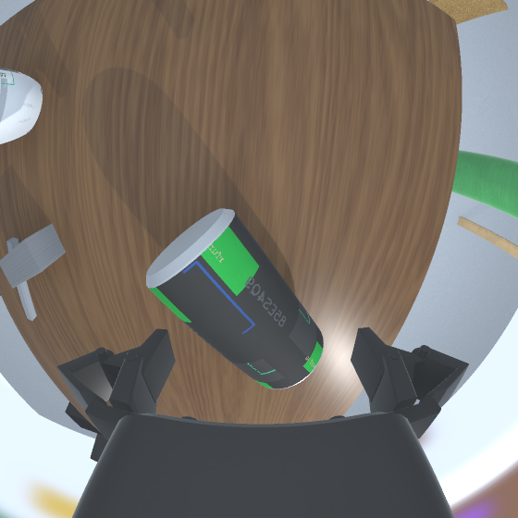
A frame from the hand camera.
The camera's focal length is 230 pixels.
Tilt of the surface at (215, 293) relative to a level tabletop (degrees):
16
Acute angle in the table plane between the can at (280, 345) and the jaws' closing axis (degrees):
57
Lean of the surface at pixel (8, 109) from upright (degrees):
2
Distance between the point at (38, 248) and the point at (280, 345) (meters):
0.197
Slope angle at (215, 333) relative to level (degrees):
14
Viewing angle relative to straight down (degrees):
27
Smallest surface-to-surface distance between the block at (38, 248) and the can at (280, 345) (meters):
0.103
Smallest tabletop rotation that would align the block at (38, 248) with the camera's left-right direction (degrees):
15
